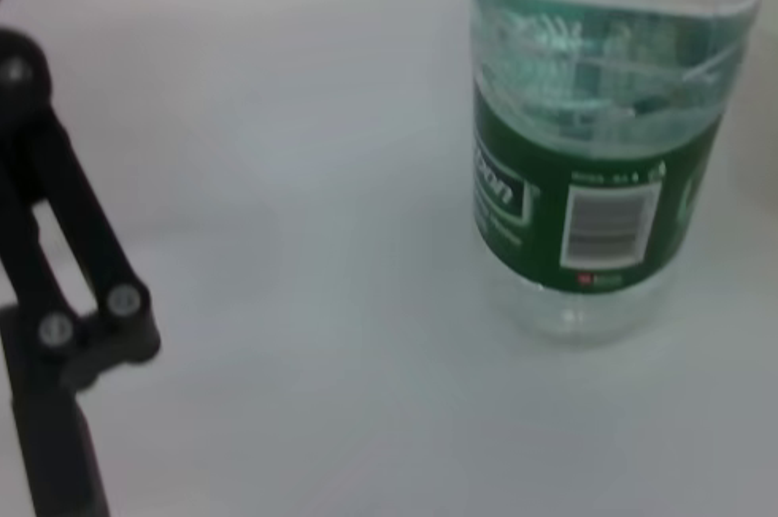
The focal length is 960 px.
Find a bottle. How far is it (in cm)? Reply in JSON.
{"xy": [615, 15], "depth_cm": 18.0}
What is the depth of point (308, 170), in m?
0.304
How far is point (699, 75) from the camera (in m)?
0.193
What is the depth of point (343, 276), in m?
0.282
